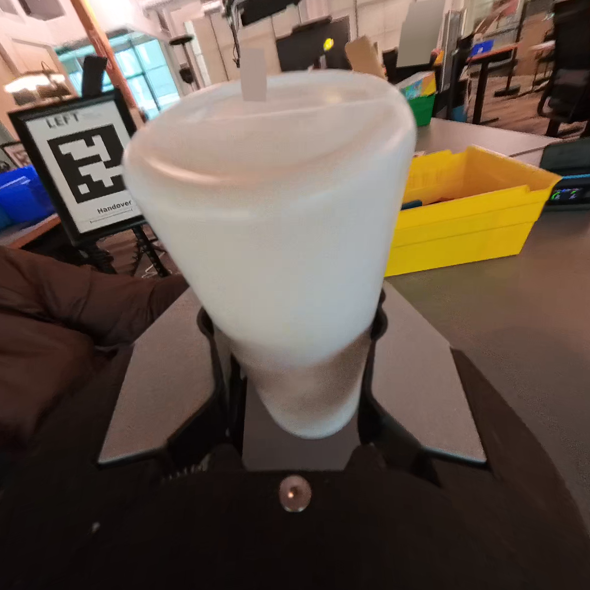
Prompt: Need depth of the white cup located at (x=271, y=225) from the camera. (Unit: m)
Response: The white cup located at (x=271, y=225) sits about 0.056m away.

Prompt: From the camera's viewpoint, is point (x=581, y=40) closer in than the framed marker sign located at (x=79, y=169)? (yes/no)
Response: No

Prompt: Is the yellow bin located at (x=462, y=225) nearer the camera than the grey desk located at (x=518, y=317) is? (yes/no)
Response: No

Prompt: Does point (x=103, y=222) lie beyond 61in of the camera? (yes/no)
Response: No

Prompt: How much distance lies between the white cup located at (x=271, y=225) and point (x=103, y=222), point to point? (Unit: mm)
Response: ~799mm

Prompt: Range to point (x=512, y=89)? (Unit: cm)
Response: I'd estimate 442.3cm.

